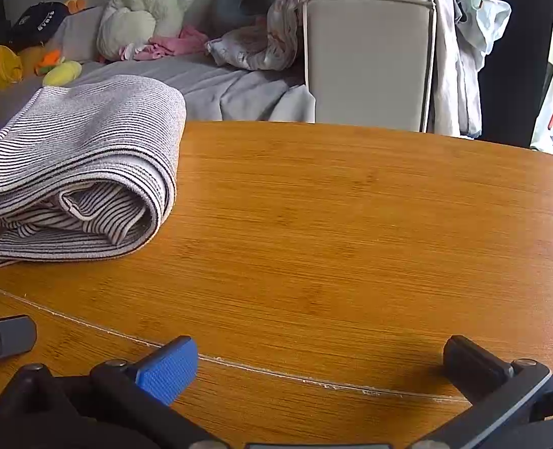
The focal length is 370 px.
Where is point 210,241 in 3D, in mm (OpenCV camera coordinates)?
(-39, 10, 222)

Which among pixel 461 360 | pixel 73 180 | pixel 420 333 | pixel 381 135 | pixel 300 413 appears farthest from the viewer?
pixel 381 135

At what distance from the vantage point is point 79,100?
0.281 metres

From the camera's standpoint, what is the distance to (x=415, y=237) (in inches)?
8.26

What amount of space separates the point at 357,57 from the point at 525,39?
68.0 cm

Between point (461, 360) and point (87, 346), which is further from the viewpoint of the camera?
point (87, 346)

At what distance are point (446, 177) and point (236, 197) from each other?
0.155m

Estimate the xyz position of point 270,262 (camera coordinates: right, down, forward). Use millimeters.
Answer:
(-3, 20, 203)

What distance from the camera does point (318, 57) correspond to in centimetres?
66.9

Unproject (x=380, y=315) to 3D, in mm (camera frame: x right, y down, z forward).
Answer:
(48, 42, 166)

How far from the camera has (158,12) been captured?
121.2cm

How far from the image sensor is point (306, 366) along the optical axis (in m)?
0.148

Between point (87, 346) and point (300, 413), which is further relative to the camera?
point (87, 346)

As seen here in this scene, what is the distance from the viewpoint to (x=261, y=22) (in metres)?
1.092

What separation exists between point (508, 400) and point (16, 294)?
255mm

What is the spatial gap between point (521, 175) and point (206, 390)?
0.928ft

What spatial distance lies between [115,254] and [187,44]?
117.1cm

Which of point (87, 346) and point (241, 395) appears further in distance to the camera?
point (87, 346)

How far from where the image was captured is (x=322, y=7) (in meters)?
0.611

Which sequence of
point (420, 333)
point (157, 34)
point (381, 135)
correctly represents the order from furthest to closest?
1. point (157, 34)
2. point (381, 135)
3. point (420, 333)

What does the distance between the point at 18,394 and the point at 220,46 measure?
97.0 cm

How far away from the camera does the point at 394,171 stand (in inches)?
10.77

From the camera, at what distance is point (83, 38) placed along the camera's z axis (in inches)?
60.27
